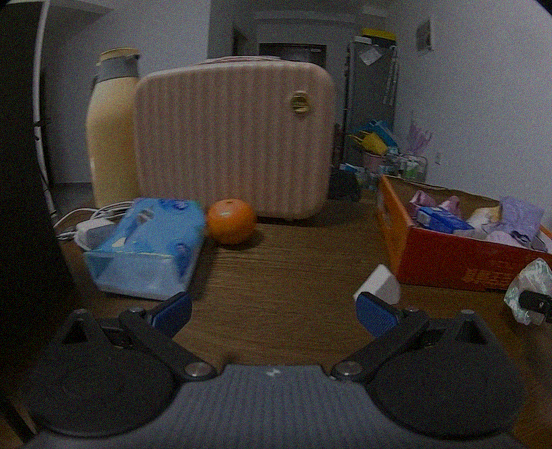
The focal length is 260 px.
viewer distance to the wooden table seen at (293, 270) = 11.6 in
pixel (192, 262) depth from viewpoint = 10.2 in
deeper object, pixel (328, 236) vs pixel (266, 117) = pixel (328, 236)
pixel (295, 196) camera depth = 14.5 in
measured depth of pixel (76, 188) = 114.9 in
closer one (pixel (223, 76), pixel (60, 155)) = pixel (223, 76)
